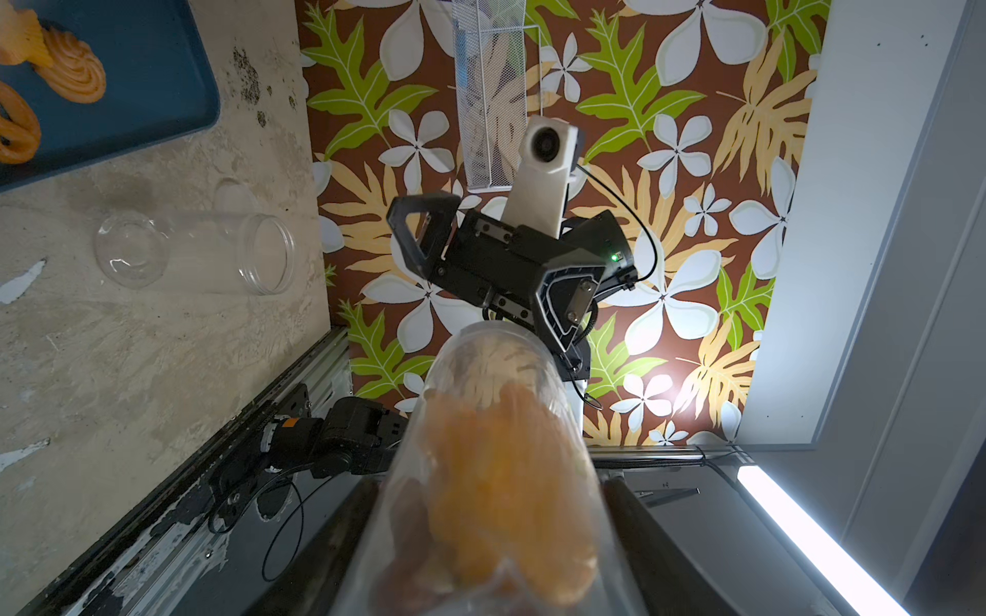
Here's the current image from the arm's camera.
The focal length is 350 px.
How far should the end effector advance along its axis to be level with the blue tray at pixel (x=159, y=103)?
The blue tray at pixel (x=159, y=103): 287 mm.
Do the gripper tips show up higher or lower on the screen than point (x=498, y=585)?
In the image, the gripper tips appear higher than point (x=498, y=585).
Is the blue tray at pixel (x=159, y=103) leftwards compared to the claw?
yes
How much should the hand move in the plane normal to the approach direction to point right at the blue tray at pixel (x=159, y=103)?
Move 294 mm left and 99 mm up.
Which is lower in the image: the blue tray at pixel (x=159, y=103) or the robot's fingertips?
The robot's fingertips are lower in the image.
